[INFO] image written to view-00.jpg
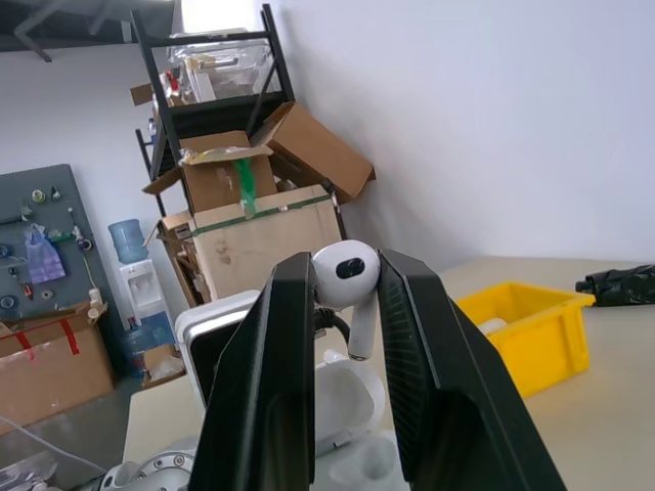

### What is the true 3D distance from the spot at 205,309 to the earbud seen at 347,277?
0.103 meters.

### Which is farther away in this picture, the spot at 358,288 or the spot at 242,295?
The spot at 242,295.

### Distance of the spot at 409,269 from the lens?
0.084 meters.

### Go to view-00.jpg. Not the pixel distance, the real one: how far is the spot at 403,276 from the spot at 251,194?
1.004 meters.

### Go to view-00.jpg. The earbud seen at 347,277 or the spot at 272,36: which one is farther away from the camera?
The spot at 272,36.

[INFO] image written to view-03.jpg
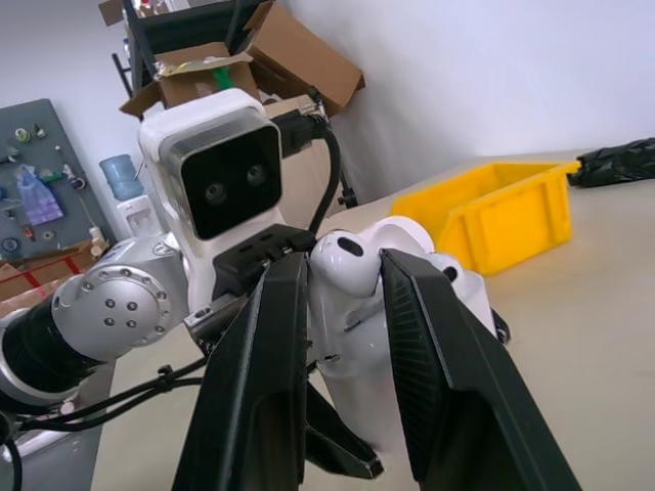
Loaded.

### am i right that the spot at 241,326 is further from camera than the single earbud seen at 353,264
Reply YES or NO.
NO.

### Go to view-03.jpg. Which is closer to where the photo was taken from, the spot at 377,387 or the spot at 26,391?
The spot at 377,387.

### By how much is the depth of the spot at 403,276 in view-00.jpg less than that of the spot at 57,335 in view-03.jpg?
0.147 meters.

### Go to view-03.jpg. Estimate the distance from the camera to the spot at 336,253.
0.095 meters.

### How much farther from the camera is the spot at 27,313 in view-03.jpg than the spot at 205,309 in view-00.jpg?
0.058 meters.

